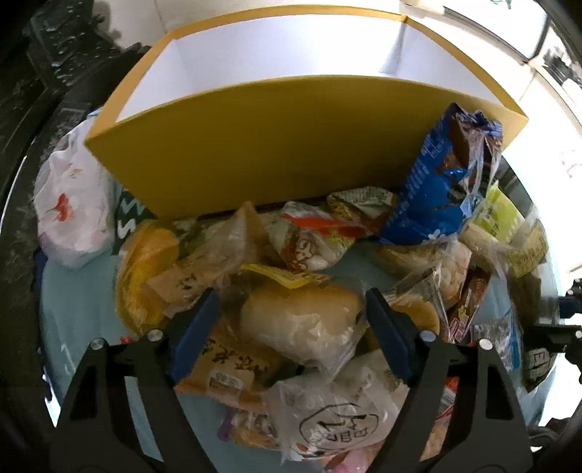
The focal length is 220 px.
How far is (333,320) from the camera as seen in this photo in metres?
0.09

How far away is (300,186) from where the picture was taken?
154mm

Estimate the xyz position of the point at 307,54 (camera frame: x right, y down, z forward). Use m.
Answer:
(0.023, -0.246, 0.237)

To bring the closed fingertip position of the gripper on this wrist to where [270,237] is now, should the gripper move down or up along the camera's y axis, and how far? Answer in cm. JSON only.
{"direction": "up", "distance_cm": 3.2}

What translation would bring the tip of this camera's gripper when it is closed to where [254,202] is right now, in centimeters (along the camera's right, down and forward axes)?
(-2.7, -5.7, 3.4)

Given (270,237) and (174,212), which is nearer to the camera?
(270,237)

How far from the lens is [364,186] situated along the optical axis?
0.17 metres

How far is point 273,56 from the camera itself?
9.22 inches

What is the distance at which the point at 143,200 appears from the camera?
135mm

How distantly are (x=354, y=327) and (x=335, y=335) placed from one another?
0.034 ft

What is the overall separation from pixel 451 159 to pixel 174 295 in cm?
16.9

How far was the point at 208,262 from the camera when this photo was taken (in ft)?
0.42

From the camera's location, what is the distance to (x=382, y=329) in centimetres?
8.3

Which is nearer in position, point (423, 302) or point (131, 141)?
point (131, 141)

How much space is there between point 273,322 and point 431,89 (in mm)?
141

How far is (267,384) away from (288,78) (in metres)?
0.14

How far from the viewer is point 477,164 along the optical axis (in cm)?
8.3

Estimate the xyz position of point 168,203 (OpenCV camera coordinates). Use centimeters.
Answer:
(-9.0, -2.1, 14.6)

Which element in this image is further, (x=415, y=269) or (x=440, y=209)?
(x=415, y=269)

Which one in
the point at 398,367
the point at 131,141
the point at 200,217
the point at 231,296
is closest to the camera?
the point at 398,367

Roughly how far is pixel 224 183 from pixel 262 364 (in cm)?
11.0

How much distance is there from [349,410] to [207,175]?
15.3 centimetres

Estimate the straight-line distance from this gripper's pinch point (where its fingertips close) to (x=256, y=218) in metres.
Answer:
0.05

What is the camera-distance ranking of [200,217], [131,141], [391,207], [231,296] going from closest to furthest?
[131,141]
[231,296]
[391,207]
[200,217]

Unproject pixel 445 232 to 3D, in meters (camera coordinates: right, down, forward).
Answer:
(0.089, 0.000, 0.106)

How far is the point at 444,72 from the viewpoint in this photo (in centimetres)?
16.5

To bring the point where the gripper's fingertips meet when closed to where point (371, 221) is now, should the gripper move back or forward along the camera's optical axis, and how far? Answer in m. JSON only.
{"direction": "forward", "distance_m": 0.028}
